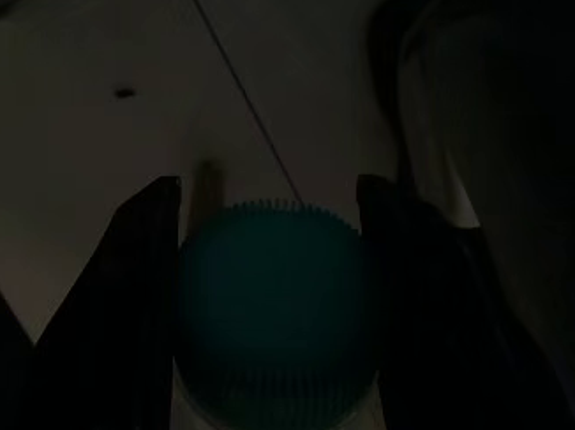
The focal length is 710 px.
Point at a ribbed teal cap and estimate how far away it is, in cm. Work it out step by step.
Pixel: (277, 282)
Opposite edges: (178, 319), (373, 325)
Size in pixels = sqrt((373 - 178)^2 + (325 - 319)^2) = 195 px
Real size ≈ 2.4 cm
Depth = focal length * real size / size in pixels = 710 * 2.4 / 195 = 8.7 cm
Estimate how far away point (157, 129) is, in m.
0.62
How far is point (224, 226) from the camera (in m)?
0.10
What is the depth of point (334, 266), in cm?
8.8
